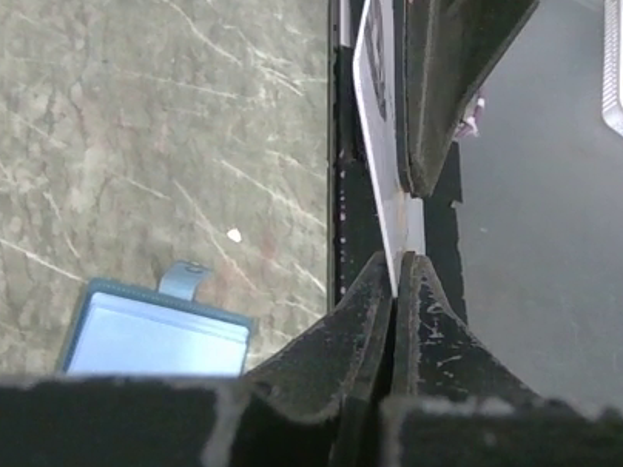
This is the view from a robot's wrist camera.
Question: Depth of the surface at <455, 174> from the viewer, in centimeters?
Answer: 61 centimeters

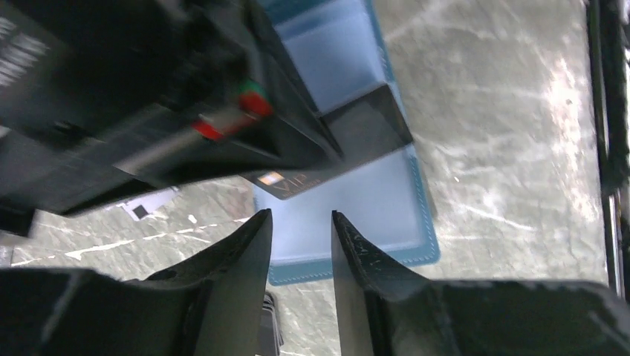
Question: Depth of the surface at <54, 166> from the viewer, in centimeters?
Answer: 8 centimeters

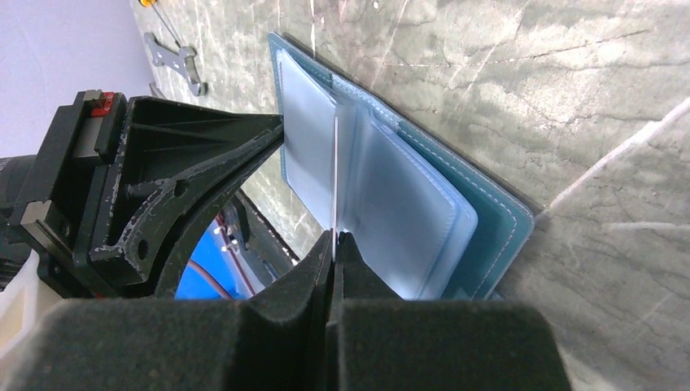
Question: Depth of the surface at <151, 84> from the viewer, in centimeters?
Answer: 62 centimeters

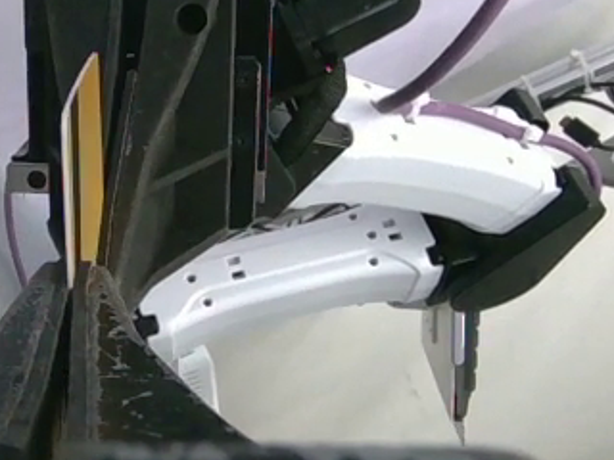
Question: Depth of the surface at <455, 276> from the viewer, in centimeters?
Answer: 55 centimeters

